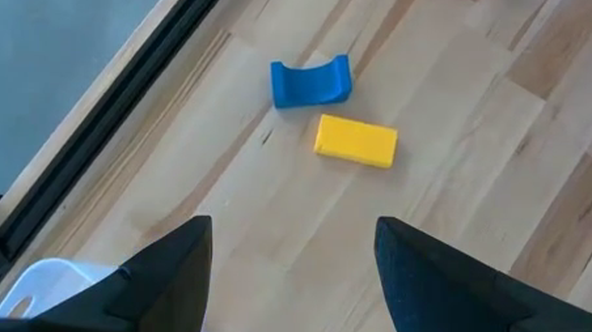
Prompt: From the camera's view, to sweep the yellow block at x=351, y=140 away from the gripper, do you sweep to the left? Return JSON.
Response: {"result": "no"}

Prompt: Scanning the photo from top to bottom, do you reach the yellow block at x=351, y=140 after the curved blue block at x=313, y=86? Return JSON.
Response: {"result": "yes"}

